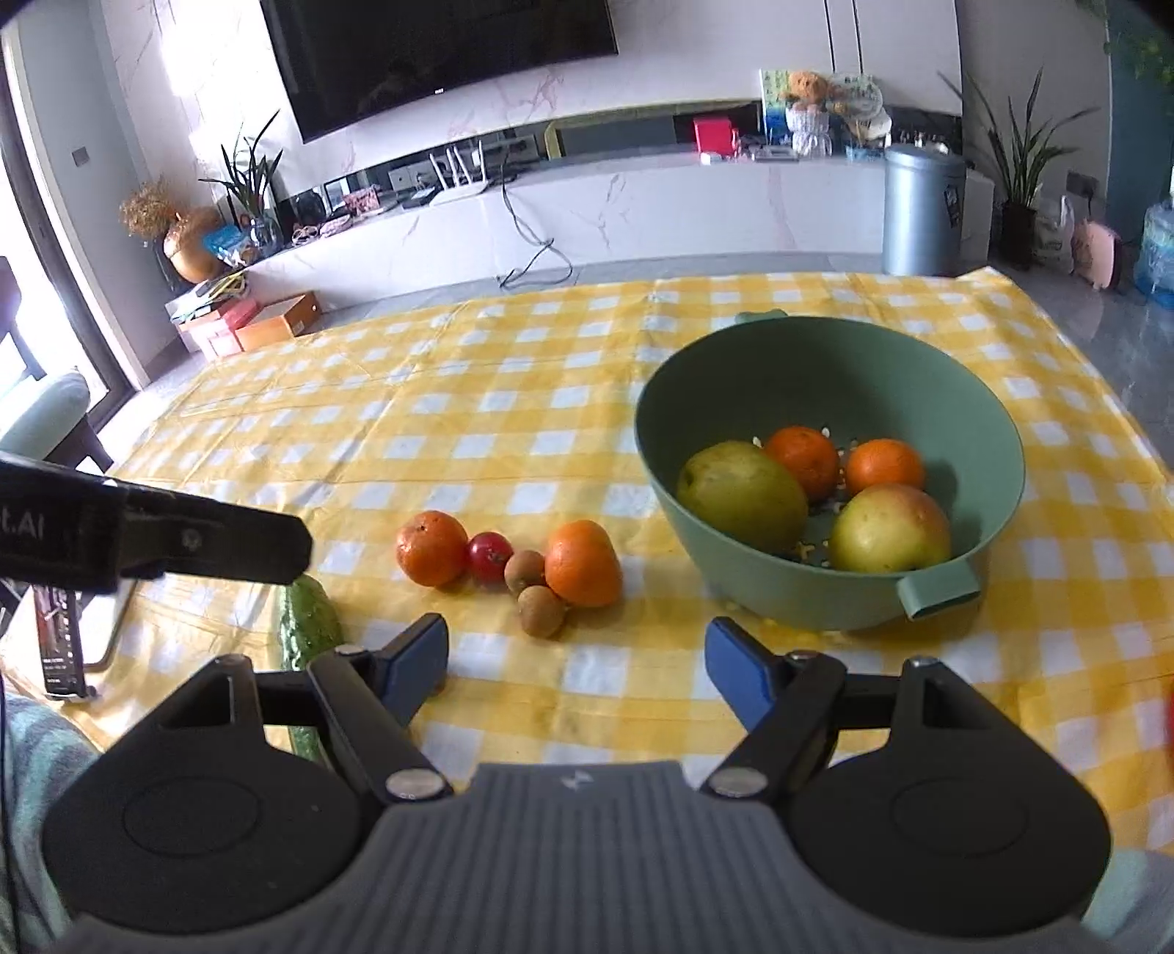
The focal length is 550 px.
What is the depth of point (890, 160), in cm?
115.5
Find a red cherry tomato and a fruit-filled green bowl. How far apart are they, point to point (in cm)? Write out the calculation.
Red cherry tomato: at (491, 551), depth ≈ 30.1 cm
Fruit-filled green bowl: at (853, 379), depth ≈ 31.5 cm
Difference across the image ≈ 24.7 cm
Depth difference = 31.5 − 30.1 = 1.4 cm
Total distance = √(difference across the image² + depth difference²) = √(24.7² + 1.4²) = 24.7 cm
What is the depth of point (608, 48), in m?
1.319
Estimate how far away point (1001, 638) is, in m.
0.211
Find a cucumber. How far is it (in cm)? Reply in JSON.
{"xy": [307, 624], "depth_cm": 27.3}
